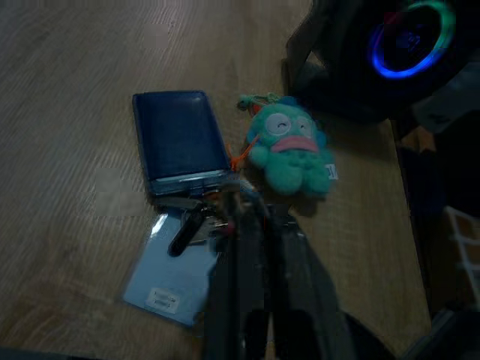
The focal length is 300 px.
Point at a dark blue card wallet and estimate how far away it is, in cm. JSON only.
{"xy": [180, 142], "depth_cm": 24.8}
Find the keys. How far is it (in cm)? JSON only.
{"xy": [197, 218], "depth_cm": 22.6}
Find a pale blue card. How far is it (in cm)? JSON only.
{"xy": [174, 274], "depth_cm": 21.2}
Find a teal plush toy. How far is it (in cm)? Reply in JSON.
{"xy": [288, 150], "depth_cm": 26.0}
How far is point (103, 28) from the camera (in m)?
0.29
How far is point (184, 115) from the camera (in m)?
0.26
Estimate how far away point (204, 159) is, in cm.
24.8
